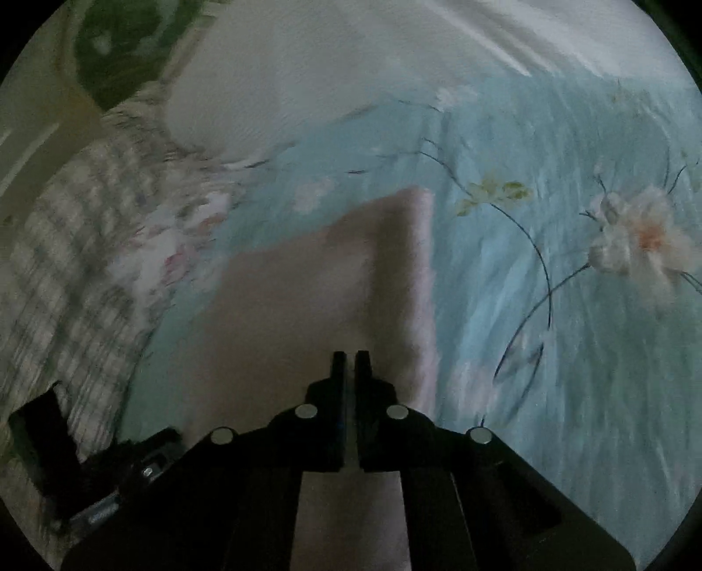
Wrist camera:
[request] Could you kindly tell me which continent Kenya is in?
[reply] Africa
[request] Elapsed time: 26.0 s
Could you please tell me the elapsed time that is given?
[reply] 26.0 s
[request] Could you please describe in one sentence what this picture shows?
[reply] A black gripper is positioned over a pale pinkish cloth lying on a light blue, floral-patterned fabric, with checked and white fabric nearby.
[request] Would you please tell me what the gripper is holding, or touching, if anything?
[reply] Nothing clearly held; it's over the cloth.
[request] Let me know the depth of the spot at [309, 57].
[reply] About 31 cm.
